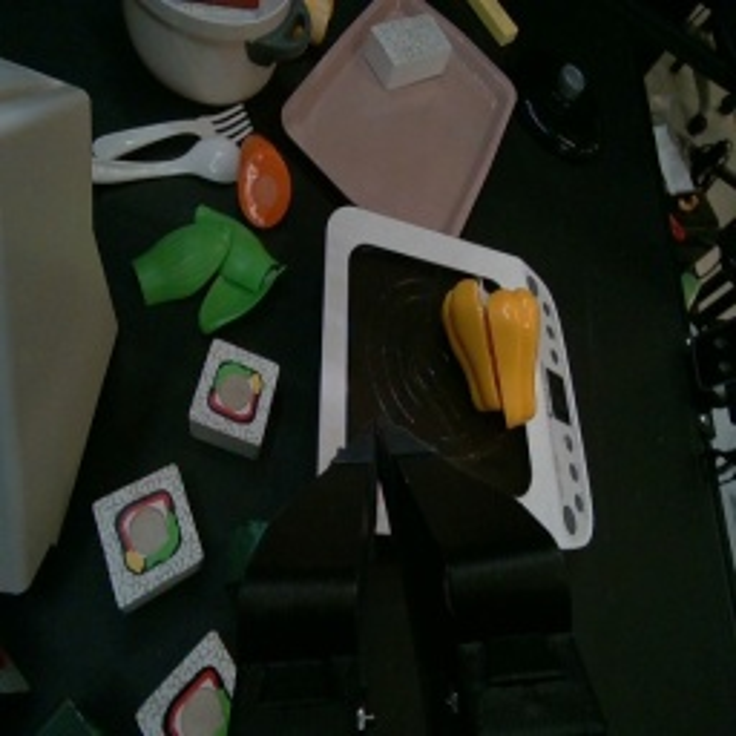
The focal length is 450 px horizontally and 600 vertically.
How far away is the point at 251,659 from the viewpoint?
70 millimetres

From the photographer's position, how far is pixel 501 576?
7.2cm

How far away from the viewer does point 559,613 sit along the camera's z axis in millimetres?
71

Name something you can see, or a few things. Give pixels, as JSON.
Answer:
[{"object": "white tray", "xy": [562, 493]}, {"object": "yellow pepper", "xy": [487, 349]}]
